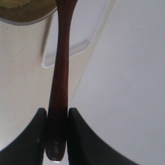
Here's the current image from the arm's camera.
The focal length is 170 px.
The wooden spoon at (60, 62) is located 4.1 cm from the end effector's fingertips.
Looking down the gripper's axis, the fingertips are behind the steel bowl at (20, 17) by 7.2 cm.
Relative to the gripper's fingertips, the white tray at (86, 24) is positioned 7.3 cm right, 4.3 cm up and 32.4 cm forward.
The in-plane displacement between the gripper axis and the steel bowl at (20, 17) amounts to 3.5 cm left and 6.7 cm up.
